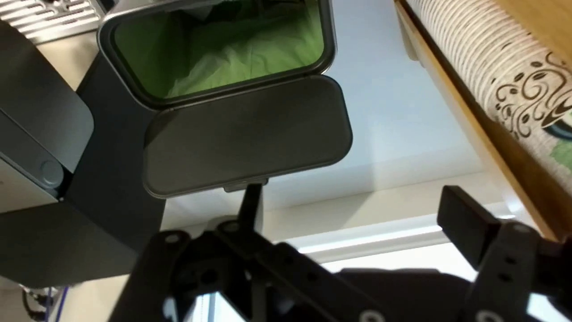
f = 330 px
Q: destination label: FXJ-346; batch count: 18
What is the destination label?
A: FXJ-346
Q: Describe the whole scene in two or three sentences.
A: A dark bin with its lid hanging open shows a green bag inside, set against a pale surface. Black gripper parts reach in from the bottom of the view, and a dark grey boxy object sits on the left. On the right is a wooden edge beside a row of pale, stacked-looking items with a dark swirling pattern.
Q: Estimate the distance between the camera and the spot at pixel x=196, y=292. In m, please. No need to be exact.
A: 0.11 m
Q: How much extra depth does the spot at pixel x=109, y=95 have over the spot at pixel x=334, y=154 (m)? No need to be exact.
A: 0.12 m
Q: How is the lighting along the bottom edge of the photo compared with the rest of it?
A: It is much brighter there, with pale areas that look washed out behind the dark gripper.
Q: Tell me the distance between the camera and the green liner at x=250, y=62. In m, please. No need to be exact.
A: 0.41 m
